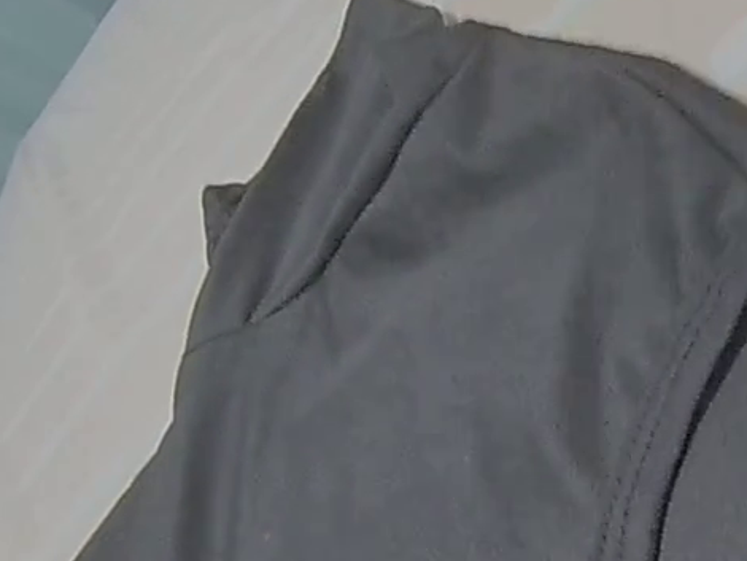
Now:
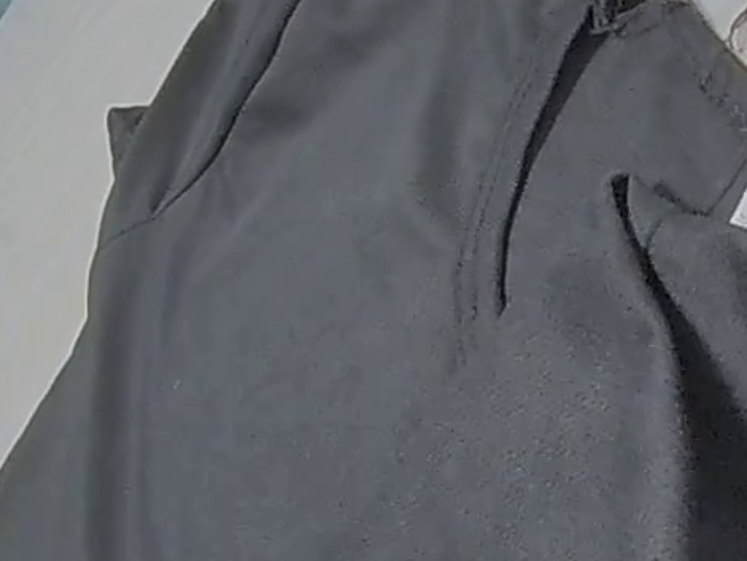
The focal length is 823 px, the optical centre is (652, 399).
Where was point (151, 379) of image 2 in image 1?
[240, 524]
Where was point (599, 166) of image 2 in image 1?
out of view
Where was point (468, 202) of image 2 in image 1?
[619, 453]
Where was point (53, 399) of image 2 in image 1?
[134, 499]
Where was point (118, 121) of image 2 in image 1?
[214, 199]
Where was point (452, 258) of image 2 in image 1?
[597, 522]
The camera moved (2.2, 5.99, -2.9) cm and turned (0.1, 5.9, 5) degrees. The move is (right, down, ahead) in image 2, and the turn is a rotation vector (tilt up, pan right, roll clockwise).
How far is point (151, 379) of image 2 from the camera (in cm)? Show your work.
Same point in image 1: (240, 524)
Lens distortion: too large to triangulate
Depth ~ 25.9 cm
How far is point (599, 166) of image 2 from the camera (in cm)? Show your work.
Same point in image 1: out of view, so can't triangulate
Depth ~ 17.7 cm
